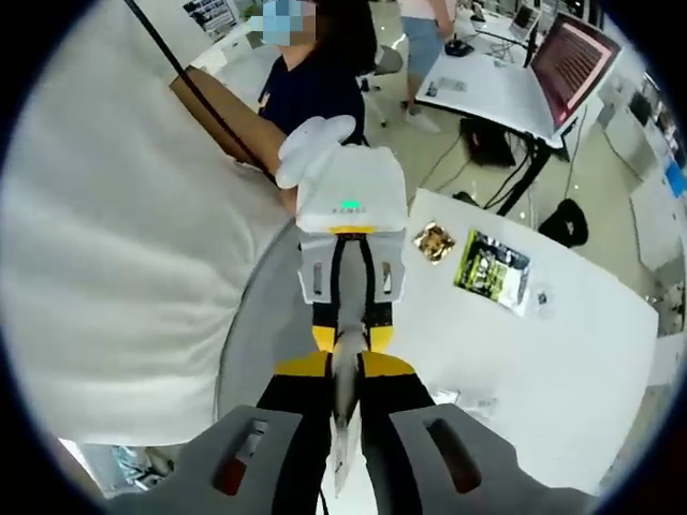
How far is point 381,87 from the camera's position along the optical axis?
1587 millimetres

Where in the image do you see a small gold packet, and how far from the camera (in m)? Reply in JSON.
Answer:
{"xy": [435, 241], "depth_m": 0.383}

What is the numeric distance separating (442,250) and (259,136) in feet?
1.108

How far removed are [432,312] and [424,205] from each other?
199mm

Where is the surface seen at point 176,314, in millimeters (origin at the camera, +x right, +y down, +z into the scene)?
(-125, 47, 130)

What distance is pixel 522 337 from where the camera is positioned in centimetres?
29.8

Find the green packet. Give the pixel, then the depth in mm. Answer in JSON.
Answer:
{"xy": [492, 268], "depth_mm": 347}

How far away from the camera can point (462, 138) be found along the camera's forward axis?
4.251ft

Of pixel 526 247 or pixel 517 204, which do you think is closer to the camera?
pixel 526 247

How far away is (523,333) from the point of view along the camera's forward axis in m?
0.300

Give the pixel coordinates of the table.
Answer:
[580,365]

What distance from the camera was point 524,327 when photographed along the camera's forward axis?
302 mm

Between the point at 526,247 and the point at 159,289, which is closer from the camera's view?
the point at 159,289

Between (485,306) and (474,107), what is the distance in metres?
0.332

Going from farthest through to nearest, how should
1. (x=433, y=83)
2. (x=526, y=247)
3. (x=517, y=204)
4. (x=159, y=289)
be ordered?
(x=517, y=204) > (x=526, y=247) > (x=433, y=83) > (x=159, y=289)

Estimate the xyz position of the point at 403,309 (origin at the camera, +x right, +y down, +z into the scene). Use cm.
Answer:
(9.4, 9.4, 35.6)

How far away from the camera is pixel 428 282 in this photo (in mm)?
363

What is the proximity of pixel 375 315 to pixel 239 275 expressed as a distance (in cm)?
13.8

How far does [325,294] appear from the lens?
0.187 meters

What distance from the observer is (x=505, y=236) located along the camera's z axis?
0.361 meters
